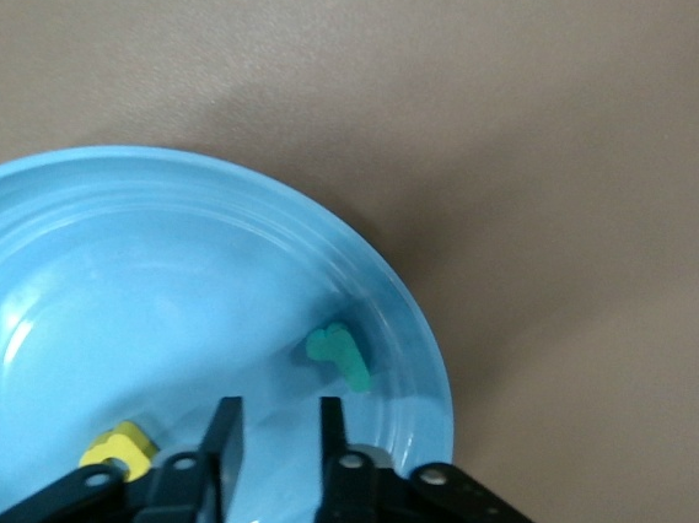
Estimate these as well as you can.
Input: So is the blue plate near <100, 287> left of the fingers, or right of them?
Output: left
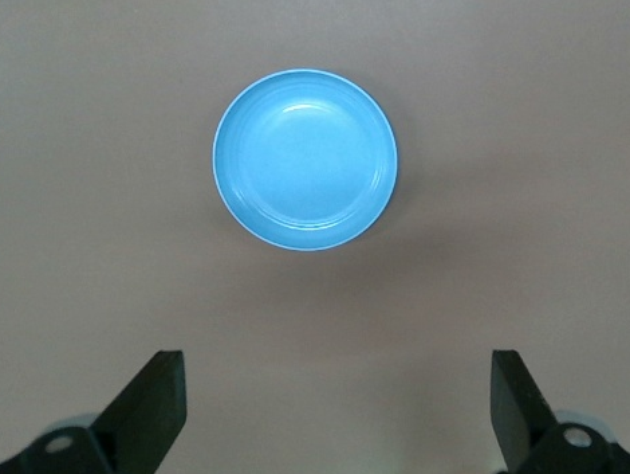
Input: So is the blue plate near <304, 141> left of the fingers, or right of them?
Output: left
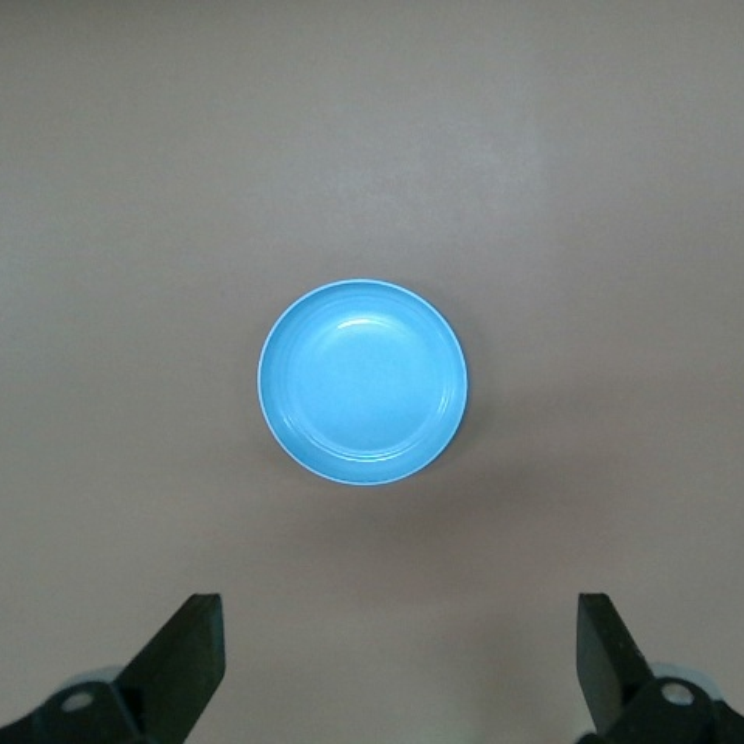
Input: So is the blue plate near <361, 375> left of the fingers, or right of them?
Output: left
